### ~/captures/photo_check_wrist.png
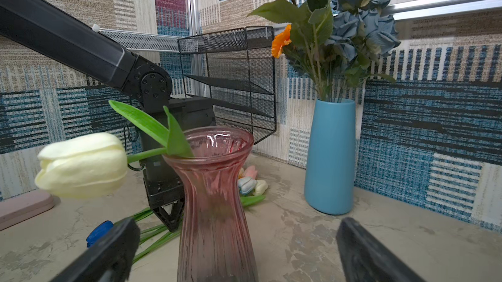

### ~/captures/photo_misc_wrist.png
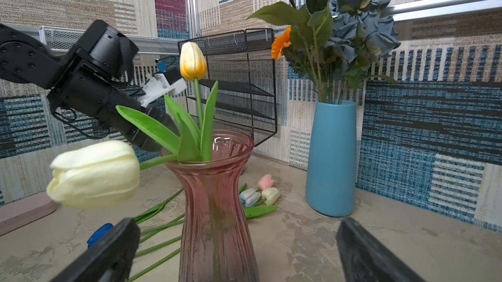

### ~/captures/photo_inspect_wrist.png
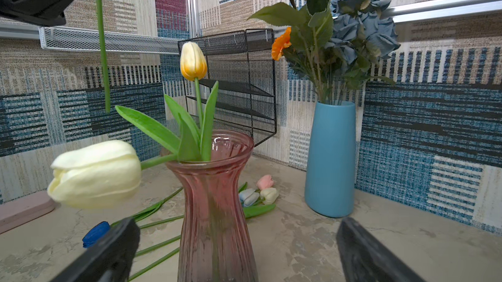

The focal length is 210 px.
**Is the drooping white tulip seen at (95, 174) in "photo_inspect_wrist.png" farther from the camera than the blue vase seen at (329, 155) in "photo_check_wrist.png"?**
No

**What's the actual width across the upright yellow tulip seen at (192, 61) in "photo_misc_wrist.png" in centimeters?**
3.2

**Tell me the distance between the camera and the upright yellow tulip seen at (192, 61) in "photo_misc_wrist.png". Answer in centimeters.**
25.3

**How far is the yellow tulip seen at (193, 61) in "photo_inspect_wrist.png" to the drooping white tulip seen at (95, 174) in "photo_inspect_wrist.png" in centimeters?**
16.9

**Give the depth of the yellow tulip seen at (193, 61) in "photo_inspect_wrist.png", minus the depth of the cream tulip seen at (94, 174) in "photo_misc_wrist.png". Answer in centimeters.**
15.2

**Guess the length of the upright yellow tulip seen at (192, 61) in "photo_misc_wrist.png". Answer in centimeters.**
4.7

